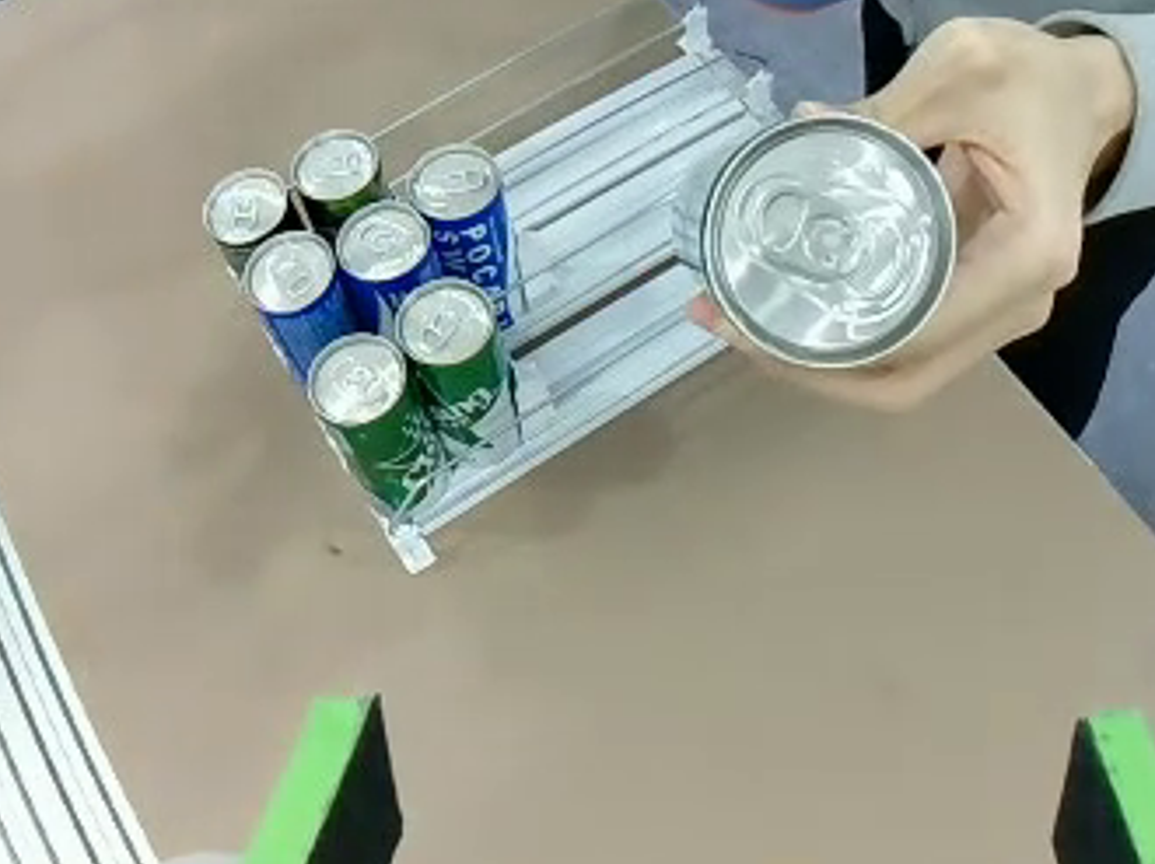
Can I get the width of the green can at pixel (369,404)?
The green can at pixel (369,404): about 49 mm.

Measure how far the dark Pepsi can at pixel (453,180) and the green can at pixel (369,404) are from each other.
It comes to 141 mm.

